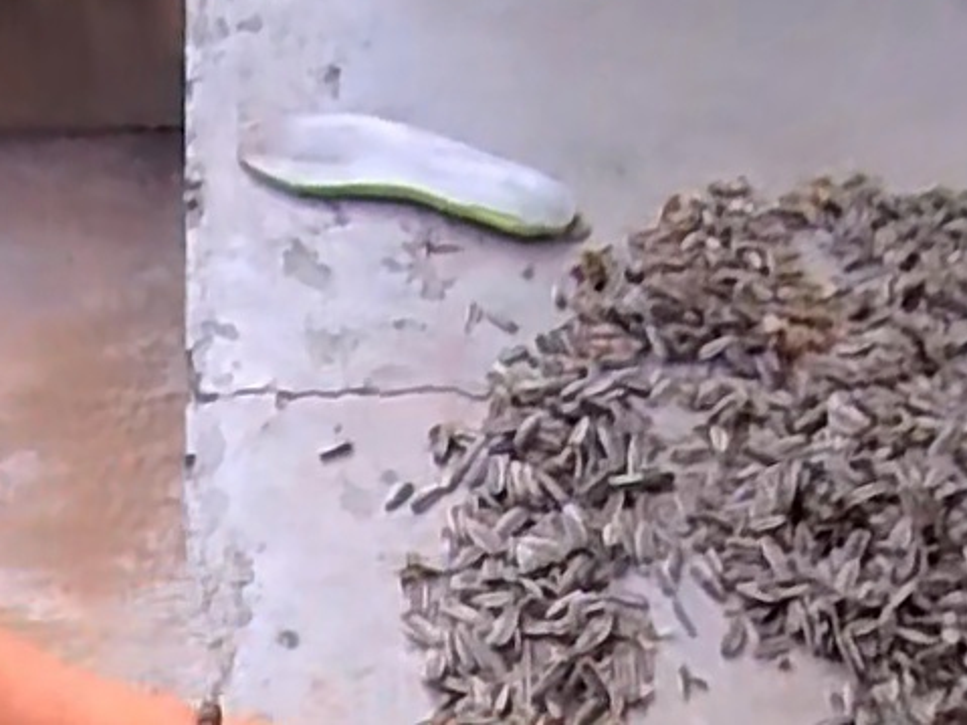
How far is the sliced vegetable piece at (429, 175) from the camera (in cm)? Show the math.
Endpoints: (239, 136), (576, 201)
True size ≈ 22.1 cm
Apparent size = sqrt((576 - 239)^2 + (201 - 136)^2) = 343 px
Focal length ≈ 1270 px
Depth = focal length * true size / apparent size = 1270 * 22.1 / 343 = 81.8 cm
